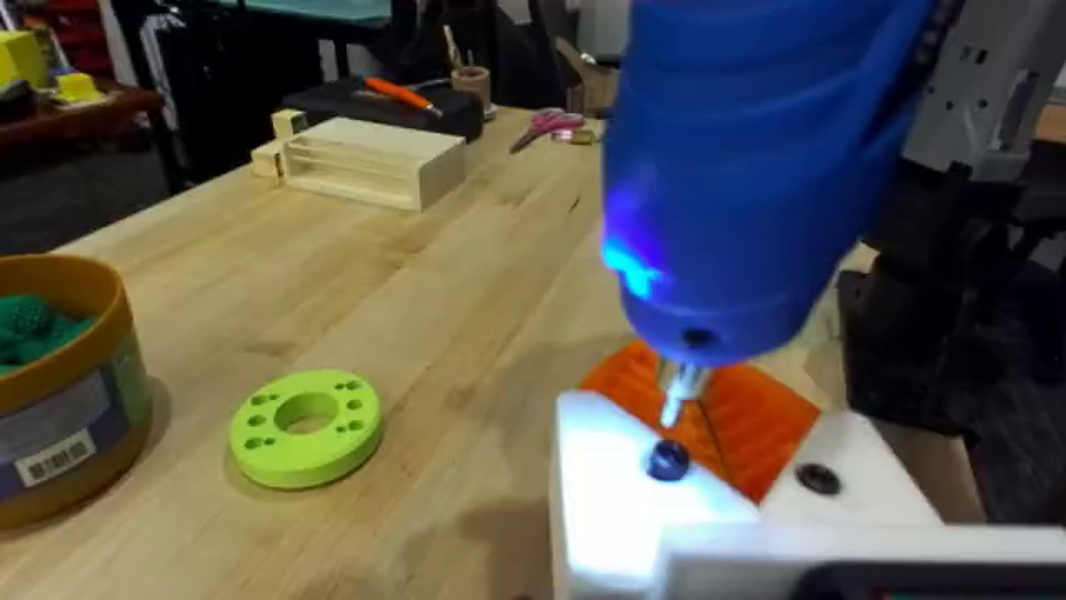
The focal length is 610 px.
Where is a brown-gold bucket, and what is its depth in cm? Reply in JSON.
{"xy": [60, 400], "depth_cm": 29.7}
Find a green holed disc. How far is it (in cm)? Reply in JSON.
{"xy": [307, 424], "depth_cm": 38.7}
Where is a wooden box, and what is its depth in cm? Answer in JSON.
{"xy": [360, 159], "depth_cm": 68.5}
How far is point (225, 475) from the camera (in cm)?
35.3
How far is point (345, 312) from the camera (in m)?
0.50
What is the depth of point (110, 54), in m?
3.23
